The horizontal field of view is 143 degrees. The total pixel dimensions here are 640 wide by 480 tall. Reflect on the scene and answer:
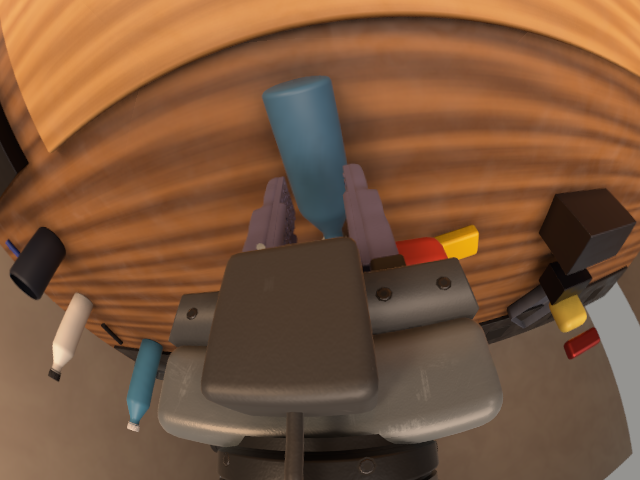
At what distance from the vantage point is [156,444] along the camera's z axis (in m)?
1.009

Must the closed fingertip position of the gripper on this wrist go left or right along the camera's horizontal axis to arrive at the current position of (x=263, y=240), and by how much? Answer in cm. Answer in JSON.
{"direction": "left", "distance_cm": 2.3}

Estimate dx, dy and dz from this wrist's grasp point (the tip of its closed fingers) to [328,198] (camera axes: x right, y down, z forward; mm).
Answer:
(8, -3, 51)

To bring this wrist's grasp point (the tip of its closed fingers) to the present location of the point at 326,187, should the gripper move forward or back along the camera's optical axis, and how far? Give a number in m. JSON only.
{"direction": "forward", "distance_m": 0.043}

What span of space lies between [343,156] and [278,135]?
0.176 ft

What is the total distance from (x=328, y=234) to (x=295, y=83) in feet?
0.473

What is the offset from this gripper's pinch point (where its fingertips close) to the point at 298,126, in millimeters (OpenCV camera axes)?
(-13, -46, 7)

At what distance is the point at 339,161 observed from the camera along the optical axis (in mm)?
192

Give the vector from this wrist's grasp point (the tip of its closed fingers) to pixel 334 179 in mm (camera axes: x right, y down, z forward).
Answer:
(13, -16, 42)

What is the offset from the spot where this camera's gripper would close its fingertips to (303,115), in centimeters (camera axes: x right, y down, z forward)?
(-0.9, -5.2, 0.1)

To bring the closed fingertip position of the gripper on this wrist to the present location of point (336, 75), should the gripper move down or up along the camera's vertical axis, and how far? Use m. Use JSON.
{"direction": "up", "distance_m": 0.103}

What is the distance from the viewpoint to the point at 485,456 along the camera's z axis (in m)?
1.638

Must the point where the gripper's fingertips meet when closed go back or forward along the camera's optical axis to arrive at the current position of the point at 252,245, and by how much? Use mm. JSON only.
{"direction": "back", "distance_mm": 48}

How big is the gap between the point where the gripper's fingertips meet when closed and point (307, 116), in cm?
5.2

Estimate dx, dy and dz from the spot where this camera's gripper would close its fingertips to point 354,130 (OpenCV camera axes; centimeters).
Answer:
(3.2, -6.7, 6.0)

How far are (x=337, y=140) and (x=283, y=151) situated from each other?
1.62 inches

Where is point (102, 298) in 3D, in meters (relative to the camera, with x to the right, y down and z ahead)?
(-0.488, 0.131, 0.421)

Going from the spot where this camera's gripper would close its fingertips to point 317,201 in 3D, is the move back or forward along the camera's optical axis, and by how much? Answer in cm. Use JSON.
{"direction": "forward", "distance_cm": 5.2}

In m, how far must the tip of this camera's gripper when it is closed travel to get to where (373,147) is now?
0.104

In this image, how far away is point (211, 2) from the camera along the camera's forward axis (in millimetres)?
118
